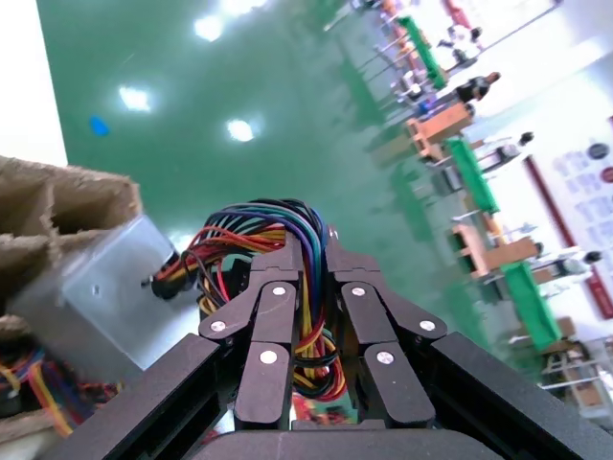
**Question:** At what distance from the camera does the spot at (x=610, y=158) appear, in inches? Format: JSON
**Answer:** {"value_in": 197.8}

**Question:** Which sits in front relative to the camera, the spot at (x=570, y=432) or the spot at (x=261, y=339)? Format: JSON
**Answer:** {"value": "spot at (x=570, y=432)"}

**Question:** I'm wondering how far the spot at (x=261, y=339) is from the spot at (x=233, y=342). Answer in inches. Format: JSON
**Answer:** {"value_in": 0.3}

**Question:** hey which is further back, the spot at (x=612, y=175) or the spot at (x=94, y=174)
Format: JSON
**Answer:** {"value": "spot at (x=612, y=175)"}

